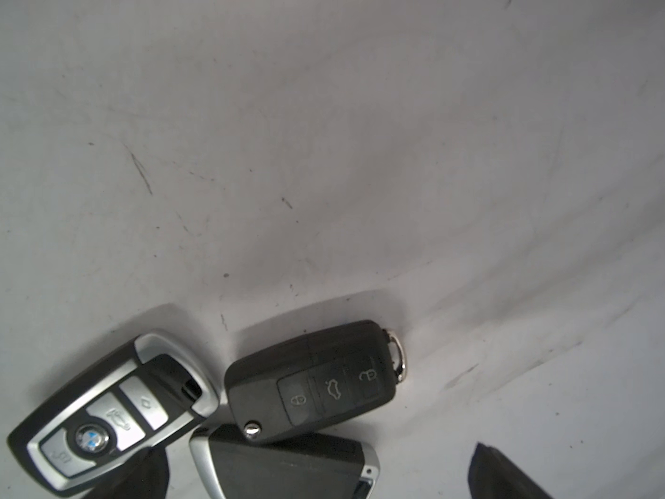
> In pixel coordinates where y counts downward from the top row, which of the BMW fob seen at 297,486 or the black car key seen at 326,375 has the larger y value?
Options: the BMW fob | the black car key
the BMW fob
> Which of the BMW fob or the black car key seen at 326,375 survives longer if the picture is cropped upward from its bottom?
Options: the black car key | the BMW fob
the black car key
